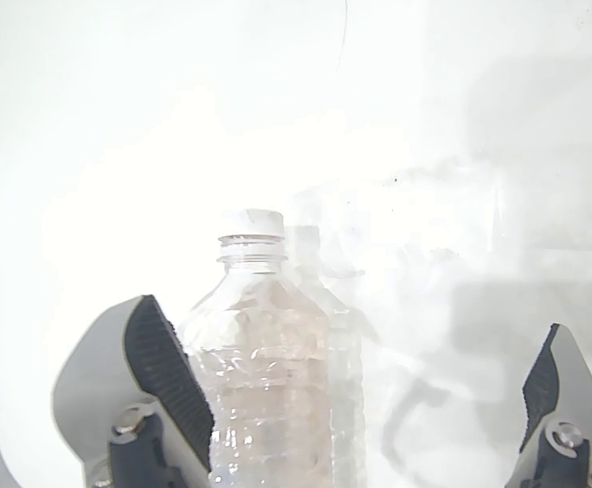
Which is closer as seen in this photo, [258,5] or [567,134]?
[567,134]

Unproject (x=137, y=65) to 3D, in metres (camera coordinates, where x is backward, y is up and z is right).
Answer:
(-0.258, 0.106, -0.094)

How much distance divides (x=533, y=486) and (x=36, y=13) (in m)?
0.39

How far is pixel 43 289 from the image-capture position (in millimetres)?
289

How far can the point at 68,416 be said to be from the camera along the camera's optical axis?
8.0 cm

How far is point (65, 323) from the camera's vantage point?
279mm

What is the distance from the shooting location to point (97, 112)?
27.1 cm

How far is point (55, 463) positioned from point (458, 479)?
293 millimetres

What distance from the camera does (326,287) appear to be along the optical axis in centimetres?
19.8

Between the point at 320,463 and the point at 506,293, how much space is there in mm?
123

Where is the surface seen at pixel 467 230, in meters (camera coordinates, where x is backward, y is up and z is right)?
(-0.170, 0.007, 0.079)

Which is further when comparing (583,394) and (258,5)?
(258,5)

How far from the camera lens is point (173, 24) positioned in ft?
0.81

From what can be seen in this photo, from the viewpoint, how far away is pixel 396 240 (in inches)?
7.24

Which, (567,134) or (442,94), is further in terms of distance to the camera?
(442,94)

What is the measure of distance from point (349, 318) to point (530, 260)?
0.09m

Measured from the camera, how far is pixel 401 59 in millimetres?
189

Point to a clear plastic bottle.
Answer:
[260, 362]
